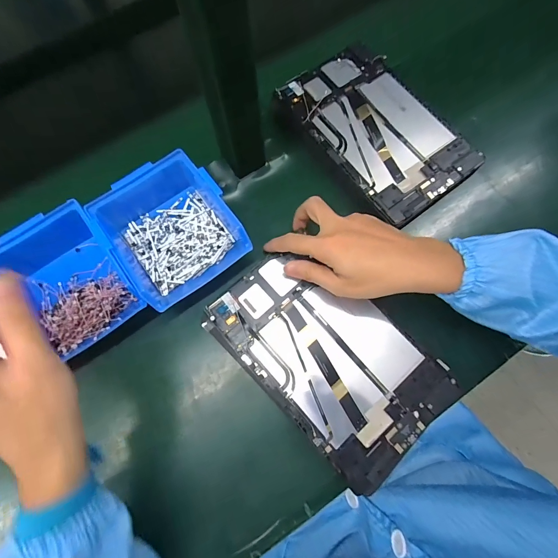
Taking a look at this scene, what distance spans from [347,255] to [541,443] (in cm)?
105.4

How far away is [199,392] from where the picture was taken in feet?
1.125

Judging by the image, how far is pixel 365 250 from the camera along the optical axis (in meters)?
0.297

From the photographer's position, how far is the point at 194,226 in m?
0.384

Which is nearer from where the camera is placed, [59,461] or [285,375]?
[59,461]

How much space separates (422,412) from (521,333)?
4.61 inches

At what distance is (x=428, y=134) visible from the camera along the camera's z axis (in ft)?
1.306

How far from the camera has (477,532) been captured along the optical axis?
24.6 centimetres

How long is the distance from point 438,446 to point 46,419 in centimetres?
43.2

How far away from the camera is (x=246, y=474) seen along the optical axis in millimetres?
321

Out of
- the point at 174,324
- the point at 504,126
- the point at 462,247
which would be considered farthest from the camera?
the point at 504,126

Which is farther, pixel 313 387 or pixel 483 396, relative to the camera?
pixel 483 396

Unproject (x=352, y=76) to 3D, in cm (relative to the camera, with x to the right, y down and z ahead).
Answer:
(9.7, -26.8, 41.9)

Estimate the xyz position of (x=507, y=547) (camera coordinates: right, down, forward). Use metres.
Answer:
(0.165, 0.194, 0.228)

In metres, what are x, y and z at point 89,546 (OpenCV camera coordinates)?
(-0.132, 0.185, 0.219)

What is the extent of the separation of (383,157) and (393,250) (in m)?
0.158

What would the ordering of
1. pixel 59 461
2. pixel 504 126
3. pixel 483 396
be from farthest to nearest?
pixel 483 396 → pixel 504 126 → pixel 59 461

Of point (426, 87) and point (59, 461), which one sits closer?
point (59, 461)

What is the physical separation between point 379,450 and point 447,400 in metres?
0.085

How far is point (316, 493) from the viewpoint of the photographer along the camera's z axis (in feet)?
1.017

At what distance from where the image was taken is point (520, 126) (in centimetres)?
51.3

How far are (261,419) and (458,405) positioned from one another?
12.33 inches

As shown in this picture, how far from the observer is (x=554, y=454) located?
89.3cm
